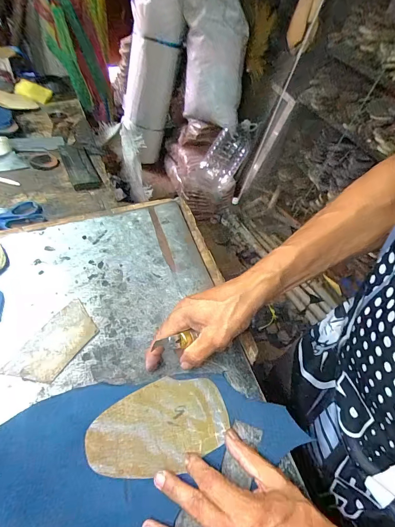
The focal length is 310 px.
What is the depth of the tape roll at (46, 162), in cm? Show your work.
Edge pixels: (29, 163), (59, 160)
Actual size ~ 6.2 cm
Size in pixels = sqrt((59 - 29)**2 + (163 - 160)**2) = 30 px
Distance = focal length * actual size / size in pixels = 310 * 6.2 / 30 = 64.1 cm
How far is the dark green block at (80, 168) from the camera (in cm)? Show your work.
Edge pixels: (66, 145), (90, 190)
Actual size ~ 10.8 cm
Size in pixels = sqrt((90 - 66)**2 + (190 - 145)**2) = 51 px
Distance = focal length * actual size / size in pixels = 310 * 10.8 / 51 = 65.6 cm
